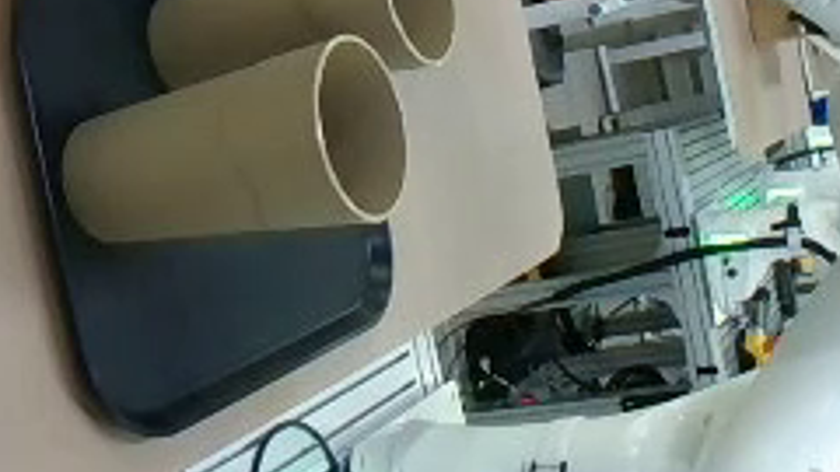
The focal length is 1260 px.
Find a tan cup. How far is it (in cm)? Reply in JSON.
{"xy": [285, 141], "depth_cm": 54.9}
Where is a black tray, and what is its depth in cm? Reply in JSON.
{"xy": [183, 323], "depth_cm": 68.1}
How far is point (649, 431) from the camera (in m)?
1.08
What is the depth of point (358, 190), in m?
0.60
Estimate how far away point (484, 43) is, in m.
1.17
